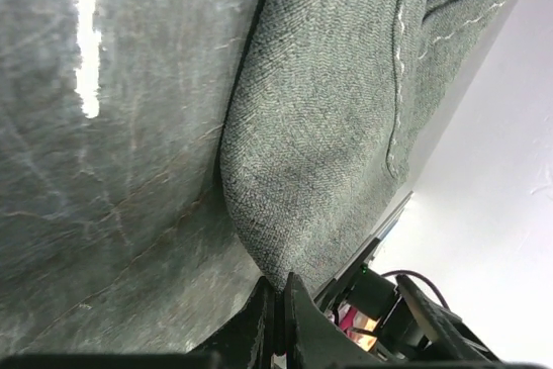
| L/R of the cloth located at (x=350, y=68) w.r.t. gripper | Right |
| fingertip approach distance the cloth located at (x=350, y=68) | 5.1 cm |
